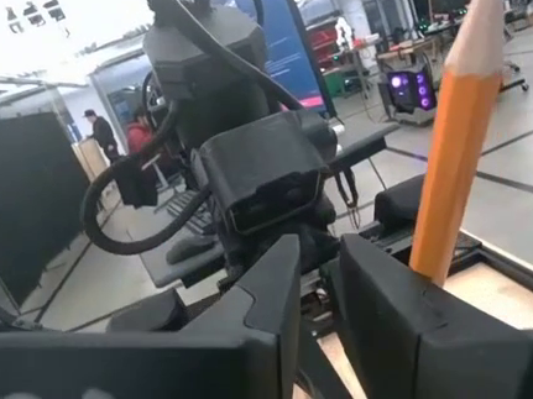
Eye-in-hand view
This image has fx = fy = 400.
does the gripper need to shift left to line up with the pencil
No.

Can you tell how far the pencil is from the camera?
The pencil appears at a camera distance of 2.3in.

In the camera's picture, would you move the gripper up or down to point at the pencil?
To line up on the pencil, the camera view shows the gripper should go up.

